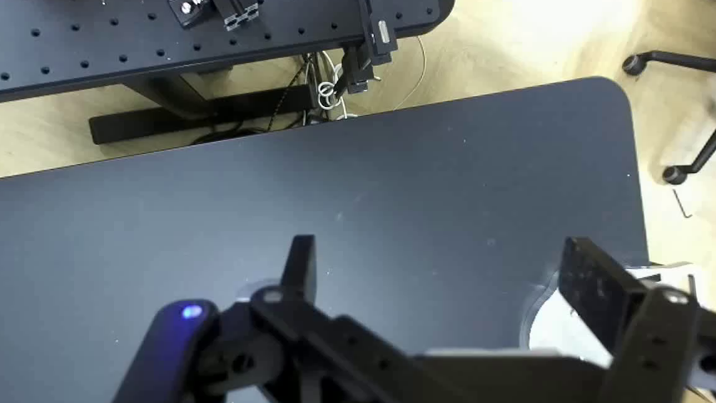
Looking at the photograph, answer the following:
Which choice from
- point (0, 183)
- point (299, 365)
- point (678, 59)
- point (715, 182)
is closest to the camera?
point (299, 365)

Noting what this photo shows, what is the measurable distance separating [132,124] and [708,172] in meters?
1.875

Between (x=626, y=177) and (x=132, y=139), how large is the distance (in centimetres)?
114.1

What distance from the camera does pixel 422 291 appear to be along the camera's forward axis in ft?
2.011

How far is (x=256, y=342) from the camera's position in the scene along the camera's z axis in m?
0.112

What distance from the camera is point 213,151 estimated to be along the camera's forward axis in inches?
21.74

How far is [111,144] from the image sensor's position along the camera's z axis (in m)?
1.220

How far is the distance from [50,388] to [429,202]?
511mm

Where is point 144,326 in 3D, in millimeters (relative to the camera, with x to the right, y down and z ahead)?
(-258, 150, 551)

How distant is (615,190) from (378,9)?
436 mm

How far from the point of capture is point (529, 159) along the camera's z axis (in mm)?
629

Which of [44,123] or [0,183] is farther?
[44,123]

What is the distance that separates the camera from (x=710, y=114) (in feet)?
5.244

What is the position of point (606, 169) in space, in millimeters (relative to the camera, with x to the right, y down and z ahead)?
(354, -45, 653)

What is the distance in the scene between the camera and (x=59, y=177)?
522 millimetres

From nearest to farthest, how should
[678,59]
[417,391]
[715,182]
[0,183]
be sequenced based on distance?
[417,391], [0,183], [678,59], [715,182]

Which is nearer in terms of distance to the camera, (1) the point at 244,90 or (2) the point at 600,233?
(2) the point at 600,233

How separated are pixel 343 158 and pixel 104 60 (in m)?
0.279

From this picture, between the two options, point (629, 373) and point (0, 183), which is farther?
point (0, 183)

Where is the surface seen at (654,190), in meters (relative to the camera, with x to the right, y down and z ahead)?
(1.021, -0.037, 1.580)

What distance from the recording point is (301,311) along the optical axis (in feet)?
0.354

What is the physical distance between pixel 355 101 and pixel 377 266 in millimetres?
874

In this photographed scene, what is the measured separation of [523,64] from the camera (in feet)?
4.844
